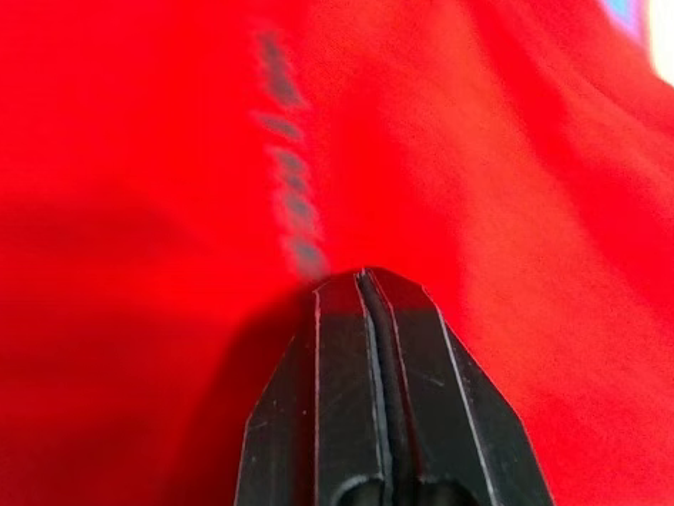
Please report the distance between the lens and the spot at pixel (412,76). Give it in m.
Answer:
0.105 m.
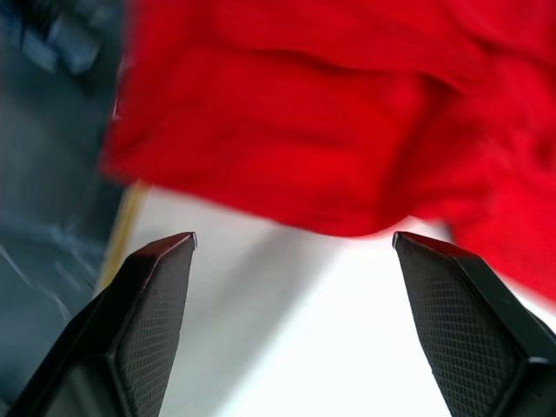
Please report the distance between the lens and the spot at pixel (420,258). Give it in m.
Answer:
0.086 m.
